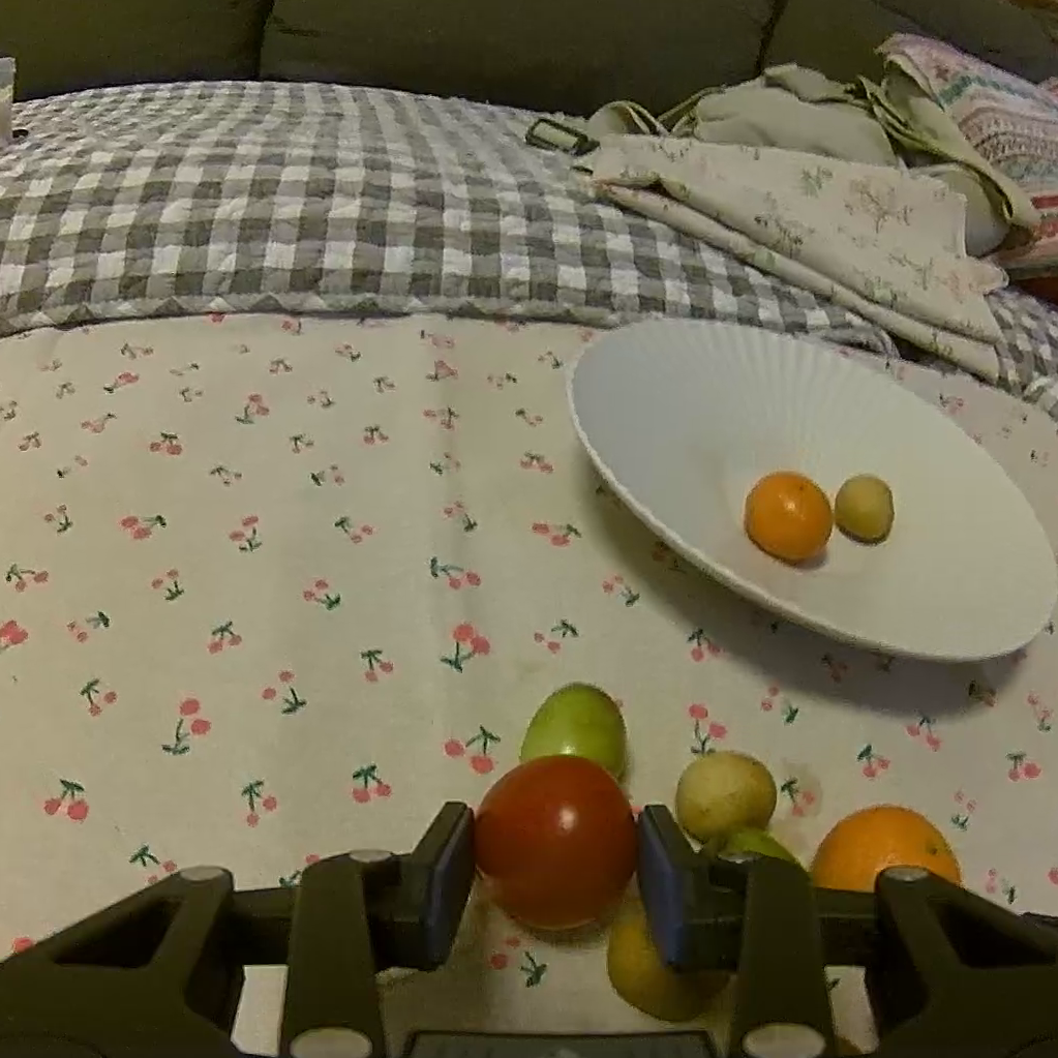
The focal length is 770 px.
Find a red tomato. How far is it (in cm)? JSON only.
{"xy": [552, 824], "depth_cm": 14.4}
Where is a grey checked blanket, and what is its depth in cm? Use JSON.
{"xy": [213, 194], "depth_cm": 33.6}
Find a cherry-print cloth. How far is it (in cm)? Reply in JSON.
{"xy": [92, 610], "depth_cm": 21.6}
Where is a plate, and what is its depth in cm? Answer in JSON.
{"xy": [684, 414], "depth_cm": 31.9}
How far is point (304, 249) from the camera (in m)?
0.34
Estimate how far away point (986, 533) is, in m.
0.30
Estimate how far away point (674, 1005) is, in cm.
16.1
